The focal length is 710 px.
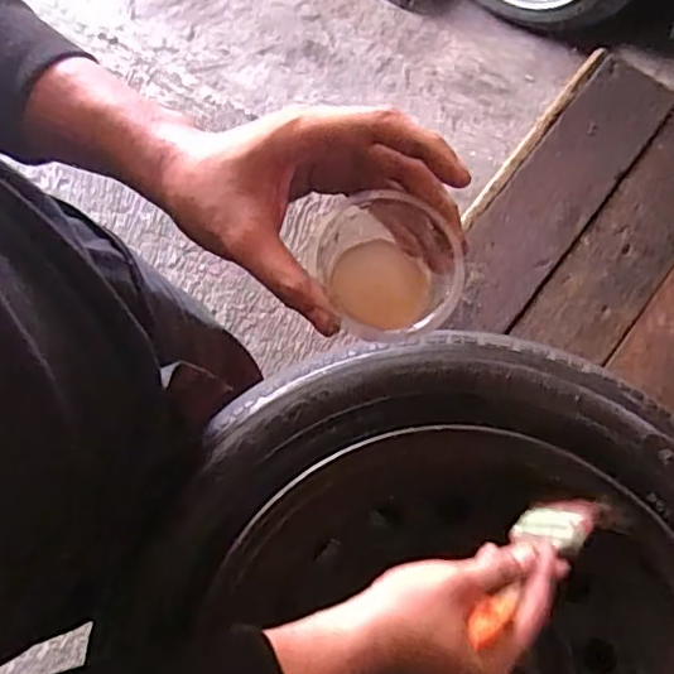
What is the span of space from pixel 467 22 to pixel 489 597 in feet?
5.121

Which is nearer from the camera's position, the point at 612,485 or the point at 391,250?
the point at 391,250

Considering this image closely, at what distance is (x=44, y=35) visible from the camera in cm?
36.9

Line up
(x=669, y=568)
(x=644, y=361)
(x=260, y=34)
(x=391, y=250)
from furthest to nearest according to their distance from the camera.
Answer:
(x=260, y=34) → (x=644, y=361) → (x=669, y=568) → (x=391, y=250)

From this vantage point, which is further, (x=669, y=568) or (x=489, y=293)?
(x=489, y=293)

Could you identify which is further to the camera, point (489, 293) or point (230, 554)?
point (489, 293)

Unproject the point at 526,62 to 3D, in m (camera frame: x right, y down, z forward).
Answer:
(0.442, -0.638, 1.643)

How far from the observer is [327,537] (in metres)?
0.610

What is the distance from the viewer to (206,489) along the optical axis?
20.88 inches

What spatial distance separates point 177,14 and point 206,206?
5.210ft

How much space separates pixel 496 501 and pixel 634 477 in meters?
0.106

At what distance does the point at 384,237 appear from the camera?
0.375 metres

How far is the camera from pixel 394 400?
1.821 feet

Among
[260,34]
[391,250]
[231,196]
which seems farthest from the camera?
[260,34]

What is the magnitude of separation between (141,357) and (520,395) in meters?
0.291

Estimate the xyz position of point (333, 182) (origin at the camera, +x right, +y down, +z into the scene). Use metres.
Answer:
(-0.002, -0.081, 0.370)

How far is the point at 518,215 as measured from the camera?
2.526 ft

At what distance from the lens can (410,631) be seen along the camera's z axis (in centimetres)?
41.8

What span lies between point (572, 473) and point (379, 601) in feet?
0.615

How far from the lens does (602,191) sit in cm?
76.8

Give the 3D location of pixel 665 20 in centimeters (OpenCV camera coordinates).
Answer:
(66.4, -63.8, 142.7)

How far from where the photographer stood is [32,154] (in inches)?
15.61

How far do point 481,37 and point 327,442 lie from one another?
4.628 feet
